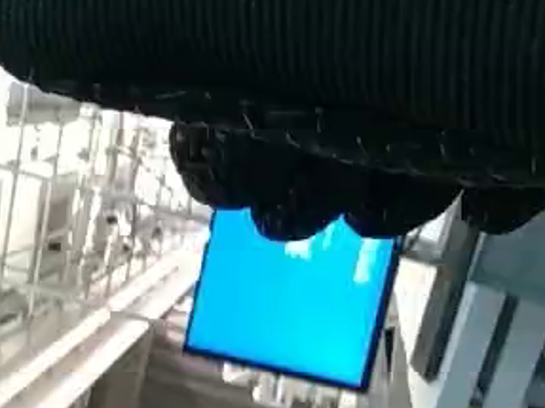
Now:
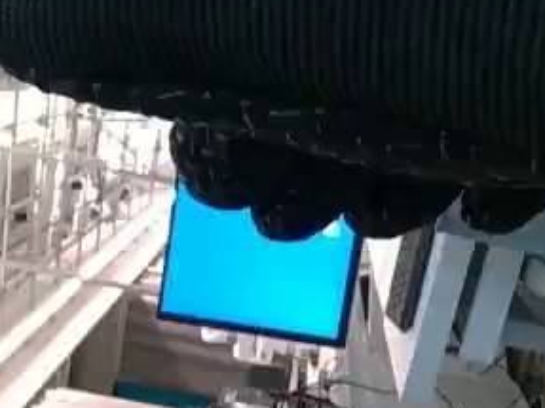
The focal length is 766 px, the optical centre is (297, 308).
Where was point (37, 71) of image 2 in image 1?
on the gripper
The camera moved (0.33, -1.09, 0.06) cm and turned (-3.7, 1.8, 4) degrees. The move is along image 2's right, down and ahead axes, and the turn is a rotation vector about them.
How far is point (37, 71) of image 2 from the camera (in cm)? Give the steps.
Same point in image 1: it moves with the camera, so can't triangulate
Estimated depth ~ 7.9 cm
